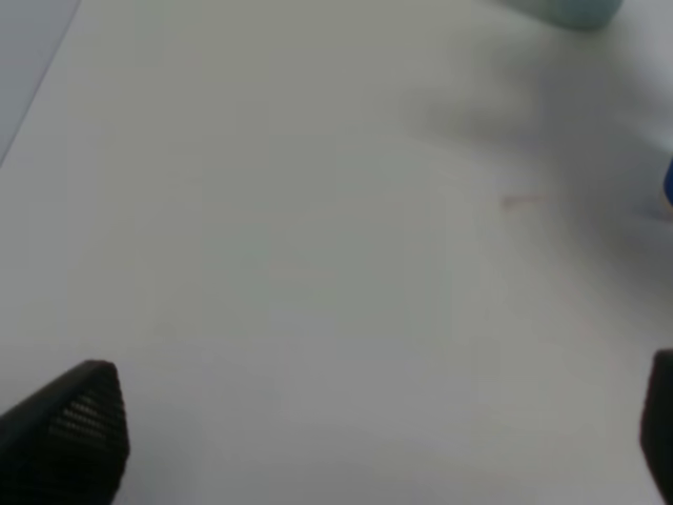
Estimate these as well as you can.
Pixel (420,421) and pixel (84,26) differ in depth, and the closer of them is pixel (420,421).
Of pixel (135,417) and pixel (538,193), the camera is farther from pixel (538,193).
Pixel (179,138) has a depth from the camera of 46.6 cm.
